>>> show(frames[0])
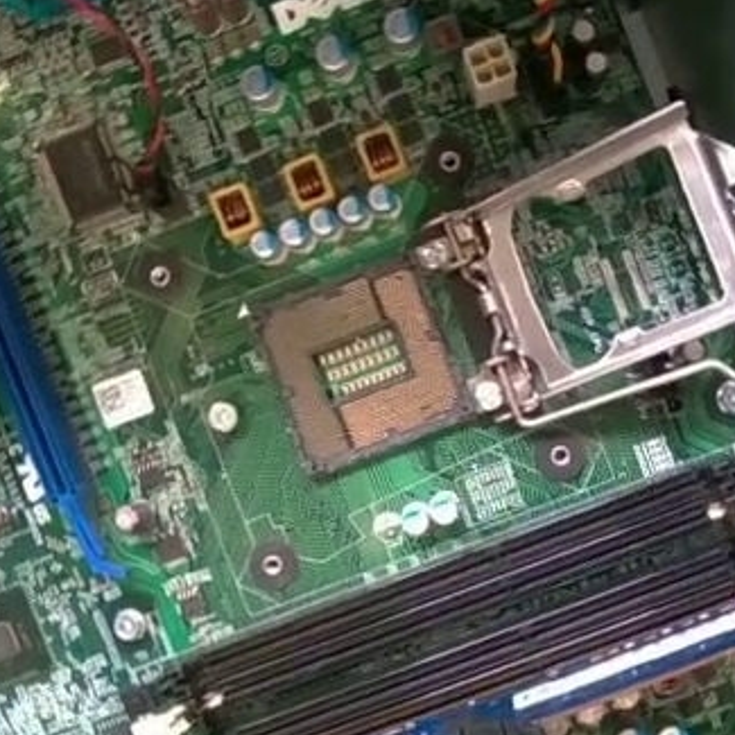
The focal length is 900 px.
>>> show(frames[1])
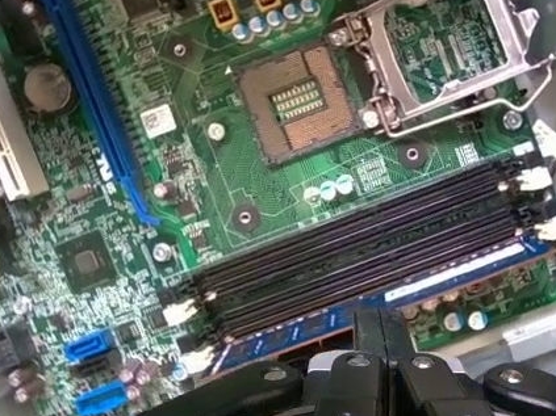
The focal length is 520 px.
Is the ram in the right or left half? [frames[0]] Right
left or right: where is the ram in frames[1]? Right
